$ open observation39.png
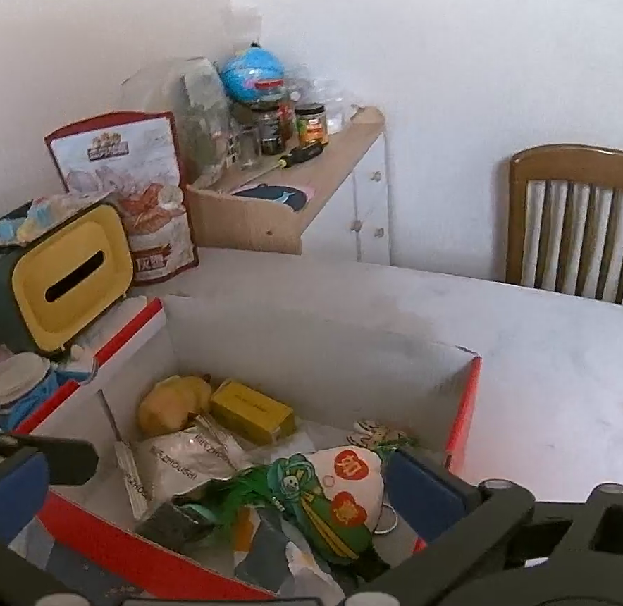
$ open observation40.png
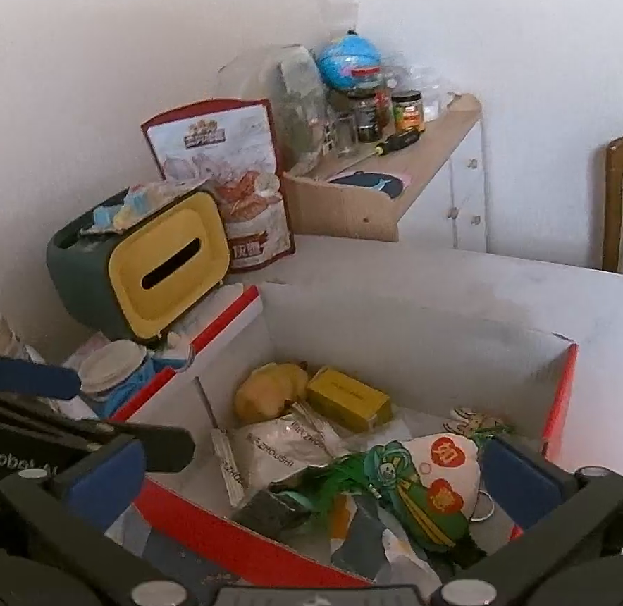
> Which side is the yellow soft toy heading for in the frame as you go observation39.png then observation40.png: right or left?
right
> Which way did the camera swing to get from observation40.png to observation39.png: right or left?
right
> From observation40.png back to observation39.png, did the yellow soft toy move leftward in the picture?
yes
